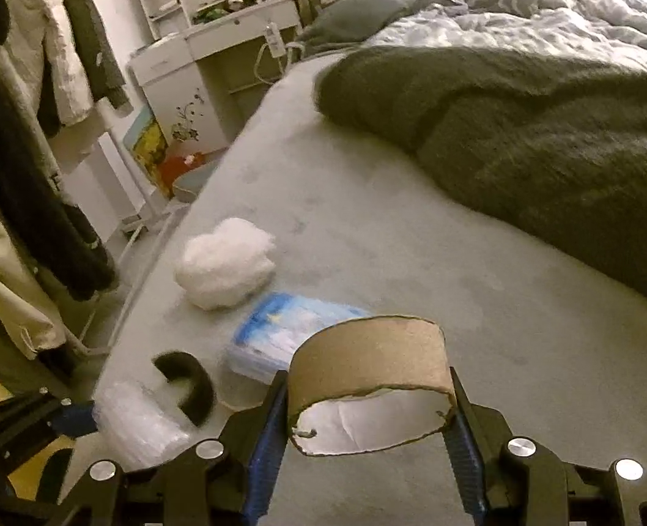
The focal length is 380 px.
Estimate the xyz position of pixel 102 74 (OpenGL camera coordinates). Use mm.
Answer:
(-659, 549, -859)

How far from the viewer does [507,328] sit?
17.3 cm

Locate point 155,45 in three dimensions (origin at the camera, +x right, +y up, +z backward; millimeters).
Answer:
(-787, 980, -1375)

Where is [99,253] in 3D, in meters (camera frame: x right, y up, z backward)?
(-0.637, 0.033, -0.933)

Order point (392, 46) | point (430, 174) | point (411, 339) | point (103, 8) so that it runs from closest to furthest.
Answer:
point (411, 339) < point (430, 174) < point (392, 46) < point (103, 8)

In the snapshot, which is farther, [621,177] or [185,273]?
[185,273]

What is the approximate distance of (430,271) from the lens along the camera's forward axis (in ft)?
0.728

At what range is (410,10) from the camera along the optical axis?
90.6 cm

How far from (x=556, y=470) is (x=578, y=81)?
12.18 inches

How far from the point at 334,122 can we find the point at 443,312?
0.350m

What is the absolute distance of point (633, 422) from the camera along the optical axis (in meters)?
0.110

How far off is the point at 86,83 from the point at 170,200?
0.746 meters

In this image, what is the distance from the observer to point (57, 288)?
728 mm

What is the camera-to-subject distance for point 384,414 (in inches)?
4.53

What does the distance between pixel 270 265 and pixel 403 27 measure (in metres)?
0.825

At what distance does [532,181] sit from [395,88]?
159mm

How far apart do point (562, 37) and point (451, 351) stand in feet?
2.597

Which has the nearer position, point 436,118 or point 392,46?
point 436,118

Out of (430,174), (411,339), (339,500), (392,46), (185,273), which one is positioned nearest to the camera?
(411,339)

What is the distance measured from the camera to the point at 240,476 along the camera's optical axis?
76mm

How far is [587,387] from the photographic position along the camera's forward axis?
0.132m

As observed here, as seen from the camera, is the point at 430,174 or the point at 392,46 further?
the point at 392,46

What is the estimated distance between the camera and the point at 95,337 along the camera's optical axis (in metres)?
0.998
